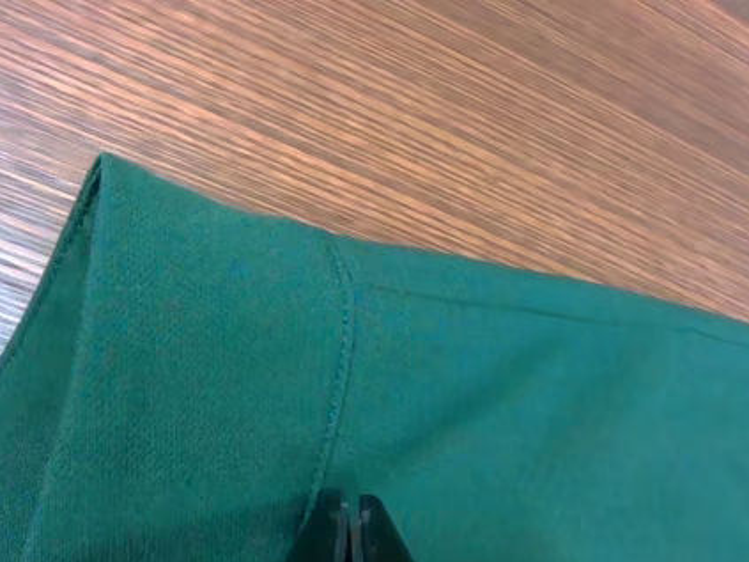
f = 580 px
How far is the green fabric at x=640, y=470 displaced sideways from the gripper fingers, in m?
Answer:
0.07 m to the right.
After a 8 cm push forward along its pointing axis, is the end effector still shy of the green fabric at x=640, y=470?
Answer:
No.
